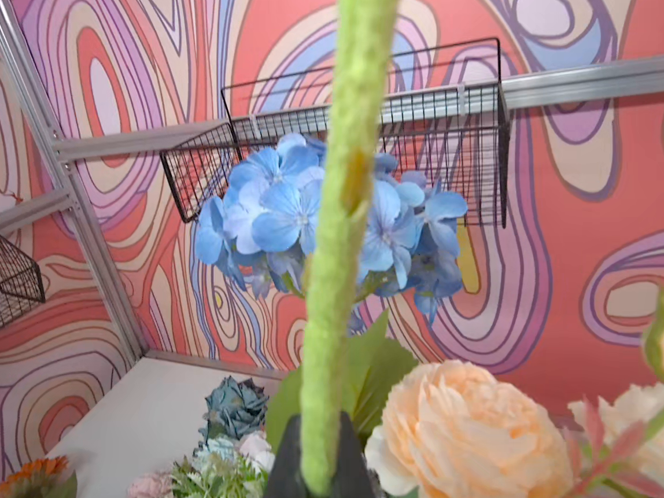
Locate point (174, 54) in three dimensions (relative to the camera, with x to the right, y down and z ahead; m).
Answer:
(-0.253, -0.292, 0.586)

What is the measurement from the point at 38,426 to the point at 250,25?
793 millimetres

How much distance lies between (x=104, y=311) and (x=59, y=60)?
494 millimetres

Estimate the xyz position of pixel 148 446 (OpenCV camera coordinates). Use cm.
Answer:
(-31.7, 31.3, 68.7)

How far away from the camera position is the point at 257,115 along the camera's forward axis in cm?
54.3

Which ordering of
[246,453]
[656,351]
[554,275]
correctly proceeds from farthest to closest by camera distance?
[554,275] > [246,453] > [656,351]

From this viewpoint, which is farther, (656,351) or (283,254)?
(283,254)

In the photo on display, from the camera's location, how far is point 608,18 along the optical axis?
1.307ft

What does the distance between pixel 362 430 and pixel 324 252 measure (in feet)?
0.68

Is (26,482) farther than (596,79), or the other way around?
(26,482)

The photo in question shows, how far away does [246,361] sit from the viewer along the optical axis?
839mm

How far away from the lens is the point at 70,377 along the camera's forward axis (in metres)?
0.81

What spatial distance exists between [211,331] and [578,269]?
67.7 cm

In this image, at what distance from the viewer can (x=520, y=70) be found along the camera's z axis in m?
0.45

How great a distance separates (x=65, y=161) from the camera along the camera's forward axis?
2.431 ft

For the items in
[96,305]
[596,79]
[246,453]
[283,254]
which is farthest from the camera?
[96,305]

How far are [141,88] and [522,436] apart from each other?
700mm

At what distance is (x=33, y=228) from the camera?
722 millimetres

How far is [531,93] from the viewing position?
16.46 inches

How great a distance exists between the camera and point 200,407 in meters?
0.74

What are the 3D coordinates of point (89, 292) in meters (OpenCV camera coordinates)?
(-0.526, 0.084, 0.833)

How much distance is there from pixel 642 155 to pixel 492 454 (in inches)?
17.71

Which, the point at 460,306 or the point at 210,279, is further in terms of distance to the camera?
the point at 210,279
